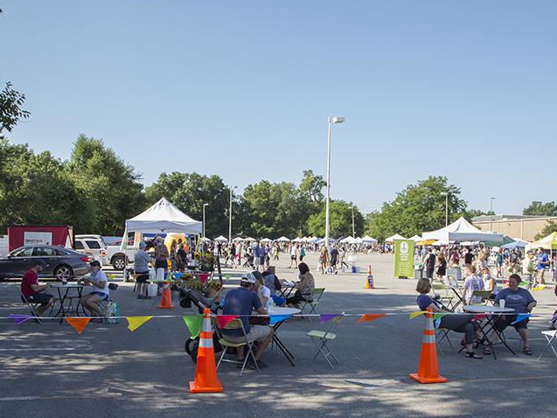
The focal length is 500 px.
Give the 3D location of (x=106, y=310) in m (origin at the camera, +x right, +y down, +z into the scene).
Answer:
(-3.64, 2.15, 10.74)

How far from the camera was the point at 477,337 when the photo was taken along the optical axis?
8.28m

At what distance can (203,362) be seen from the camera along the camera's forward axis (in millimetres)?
6013

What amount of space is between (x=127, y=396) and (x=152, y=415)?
30.5 inches

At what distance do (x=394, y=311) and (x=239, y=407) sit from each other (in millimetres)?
8382

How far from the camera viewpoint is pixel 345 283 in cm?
2104

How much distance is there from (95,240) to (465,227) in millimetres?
19847

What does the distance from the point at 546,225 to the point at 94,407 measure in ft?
253

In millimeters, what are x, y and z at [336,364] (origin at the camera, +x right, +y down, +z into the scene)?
(853, 2290, 7293)

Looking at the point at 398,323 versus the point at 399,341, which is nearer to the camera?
the point at 399,341

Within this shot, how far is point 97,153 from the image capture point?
54411mm

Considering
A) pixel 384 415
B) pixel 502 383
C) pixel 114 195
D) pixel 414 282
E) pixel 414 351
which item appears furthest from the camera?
pixel 114 195

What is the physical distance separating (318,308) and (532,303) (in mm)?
6114

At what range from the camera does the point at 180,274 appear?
51.9 feet

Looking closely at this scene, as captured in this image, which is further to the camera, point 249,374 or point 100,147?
point 100,147

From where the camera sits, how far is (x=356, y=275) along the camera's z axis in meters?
26.7

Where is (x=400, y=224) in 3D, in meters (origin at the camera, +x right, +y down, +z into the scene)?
(16.44, 2.06, 66.14)

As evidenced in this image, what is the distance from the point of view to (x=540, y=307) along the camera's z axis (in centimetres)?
1458

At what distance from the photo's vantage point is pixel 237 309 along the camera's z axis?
6.96 meters

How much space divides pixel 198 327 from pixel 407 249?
19.2 metres

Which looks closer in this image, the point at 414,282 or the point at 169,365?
the point at 169,365

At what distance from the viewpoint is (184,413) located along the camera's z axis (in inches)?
204

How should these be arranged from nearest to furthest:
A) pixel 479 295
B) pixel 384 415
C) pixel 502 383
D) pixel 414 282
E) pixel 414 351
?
pixel 384 415, pixel 502 383, pixel 414 351, pixel 479 295, pixel 414 282
